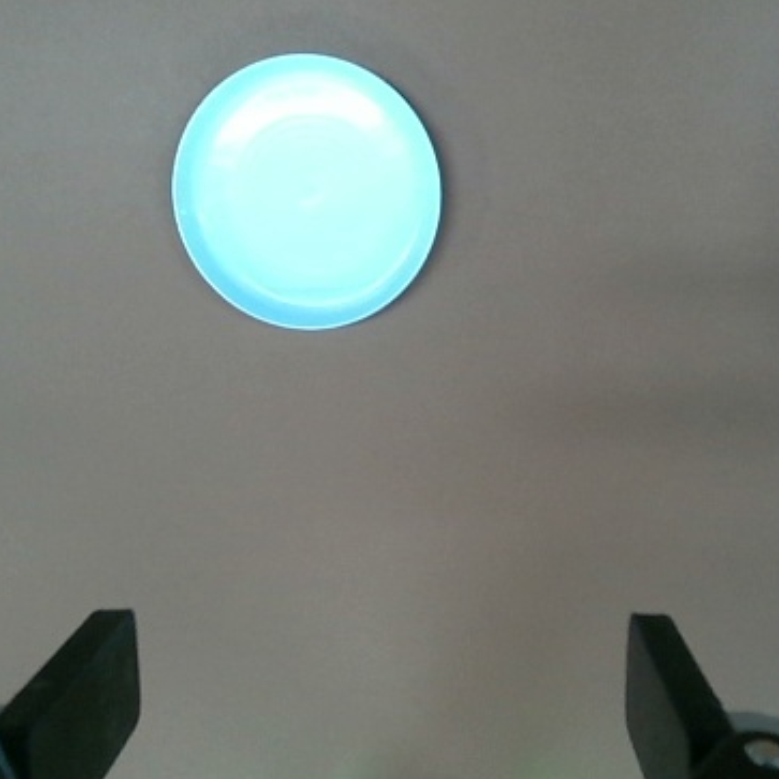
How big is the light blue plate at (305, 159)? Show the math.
Real size ≈ 18.6 cm
Edges: (210, 94), (404, 288)
Size in pixels = sqrt((404 - 210)^2 + (288 - 94)^2) = 274 px
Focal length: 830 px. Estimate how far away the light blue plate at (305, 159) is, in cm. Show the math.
Depth = focal length * real size / size in pixels = 830 * 18.6 / 274 = 56.3 cm
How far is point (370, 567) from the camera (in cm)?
64.3
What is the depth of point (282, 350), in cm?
61.1
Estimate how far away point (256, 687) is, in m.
0.673
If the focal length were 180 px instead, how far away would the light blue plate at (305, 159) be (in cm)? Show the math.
Depth = focal length * real size / size in pixels = 180 * 18.6 / 274 = 12.2 cm
